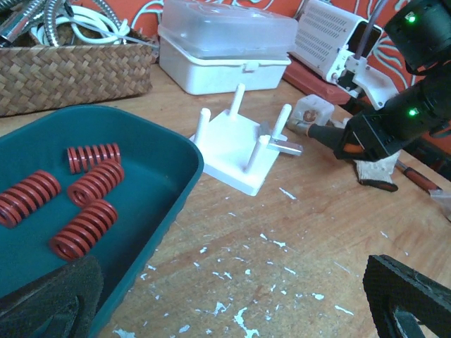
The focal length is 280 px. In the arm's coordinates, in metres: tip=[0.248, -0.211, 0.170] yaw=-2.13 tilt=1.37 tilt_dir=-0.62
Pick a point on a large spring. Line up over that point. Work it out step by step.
Large spring: at (83, 229)
Where the gripper would land: below the picture
Offset right in the picture ≈ -0.096 m
Offset up in the picture ≈ 0.093 m
Picture right, in the arm's axes = (cos(yaw), sin(yaw)) = (cos(-2.13), sin(-2.13)) = (-0.531, -0.848)
Picture up, in the arm's axes = (-sin(yaw), cos(yaw)) = (0.848, -0.531)
Move = offset right × picture right + offset up × picture up = -0.096 × (-0.531, -0.848) + 0.093 × (0.848, -0.531) = (0.130, 0.032) m
Target = tip + move = (0.248, -0.211) + (0.130, 0.032) = (0.378, -0.179) m
Distance to move = √(0.130² + 0.032²) = 0.134 m
Already lined up (within 0.02 m)? 0.134 ≥ 0.02, so no
